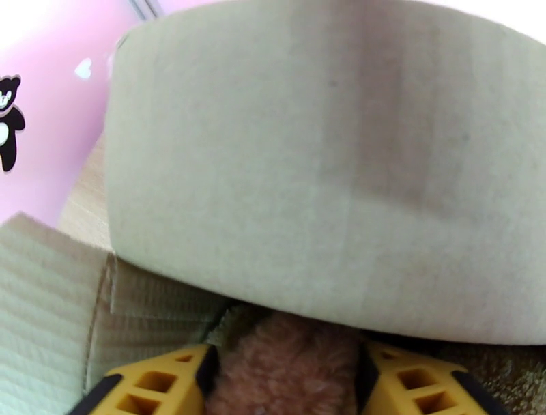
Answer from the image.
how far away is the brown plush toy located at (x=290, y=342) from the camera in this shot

3.1 in

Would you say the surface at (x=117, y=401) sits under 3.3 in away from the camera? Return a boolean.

true

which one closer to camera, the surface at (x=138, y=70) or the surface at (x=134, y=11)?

the surface at (x=138, y=70)

